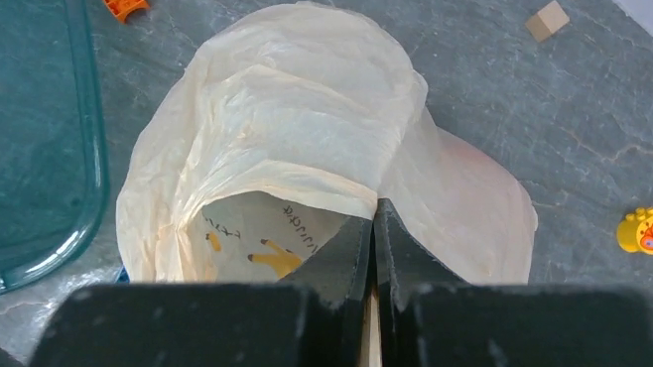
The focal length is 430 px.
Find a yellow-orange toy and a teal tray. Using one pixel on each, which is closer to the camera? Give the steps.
Yellow-orange toy: at (650, 229), depth ≈ 47.0 cm
Teal tray: at (34, 183), depth ≈ 39.4 cm
Comparison: 39.4 < 47.0
Closer: teal tray
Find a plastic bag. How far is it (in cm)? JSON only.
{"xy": [291, 133], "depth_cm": 17.0}
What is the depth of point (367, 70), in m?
0.210
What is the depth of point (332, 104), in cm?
18.3
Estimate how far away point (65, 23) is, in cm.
41.6
